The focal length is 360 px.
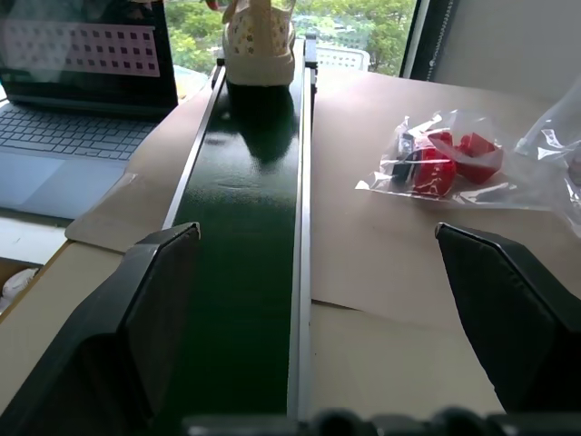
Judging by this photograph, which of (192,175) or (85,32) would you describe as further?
(85,32)

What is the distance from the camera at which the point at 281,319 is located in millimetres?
178

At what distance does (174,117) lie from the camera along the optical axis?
43.4 centimetres

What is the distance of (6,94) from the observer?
1.806 ft

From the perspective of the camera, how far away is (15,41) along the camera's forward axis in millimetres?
493

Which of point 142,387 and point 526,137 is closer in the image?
point 142,387

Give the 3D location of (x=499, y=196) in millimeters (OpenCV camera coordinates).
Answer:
(194, -21, 331)

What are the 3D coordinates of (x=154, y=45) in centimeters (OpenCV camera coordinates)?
(-18.0, -22.8, 46.6)

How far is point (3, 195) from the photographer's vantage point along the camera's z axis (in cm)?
40.8

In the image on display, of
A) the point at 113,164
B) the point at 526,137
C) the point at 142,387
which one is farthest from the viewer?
the point at 113,164

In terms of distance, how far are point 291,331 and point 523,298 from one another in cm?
12.2

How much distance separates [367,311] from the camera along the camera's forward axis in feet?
0.847

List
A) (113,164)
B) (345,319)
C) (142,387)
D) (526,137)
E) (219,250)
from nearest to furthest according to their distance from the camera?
(142,387), (219,250), (345,319), (526,137), (113,164)

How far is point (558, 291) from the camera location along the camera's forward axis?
0.066 meters

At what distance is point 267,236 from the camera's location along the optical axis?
0.214 meters

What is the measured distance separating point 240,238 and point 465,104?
0.408 meters

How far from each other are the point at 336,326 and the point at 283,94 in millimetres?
224

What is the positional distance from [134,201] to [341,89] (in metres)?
0.322

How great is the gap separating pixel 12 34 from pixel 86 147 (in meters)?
0.191

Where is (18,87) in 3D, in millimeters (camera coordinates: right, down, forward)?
(-414, -199, 534)

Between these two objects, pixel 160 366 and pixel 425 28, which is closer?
pixel 160 366

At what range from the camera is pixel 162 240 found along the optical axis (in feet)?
0.268

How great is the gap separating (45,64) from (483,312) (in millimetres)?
628
